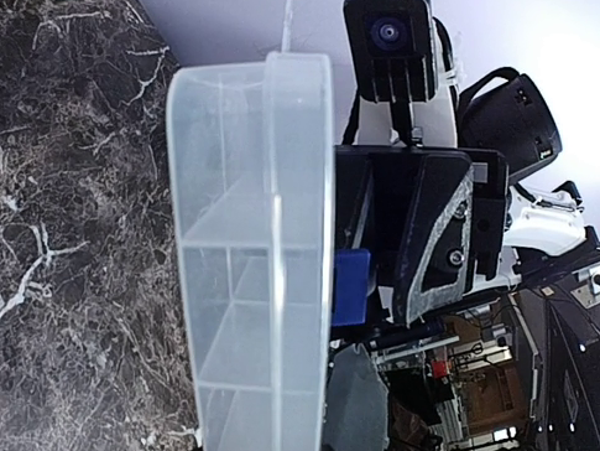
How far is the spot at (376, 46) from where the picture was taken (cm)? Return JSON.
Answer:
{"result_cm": 16.5}
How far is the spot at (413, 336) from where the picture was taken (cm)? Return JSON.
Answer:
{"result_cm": 94.8}
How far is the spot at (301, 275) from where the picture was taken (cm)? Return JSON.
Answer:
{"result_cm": 6.1}
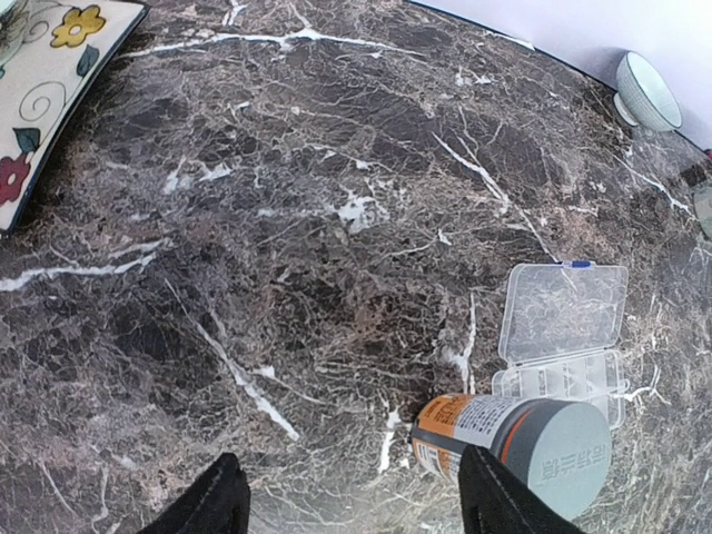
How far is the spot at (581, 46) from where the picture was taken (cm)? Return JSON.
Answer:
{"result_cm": 35.9}
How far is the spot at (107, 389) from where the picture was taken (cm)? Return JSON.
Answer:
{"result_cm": 17.7}
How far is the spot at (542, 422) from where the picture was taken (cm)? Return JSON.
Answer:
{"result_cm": 12.4}
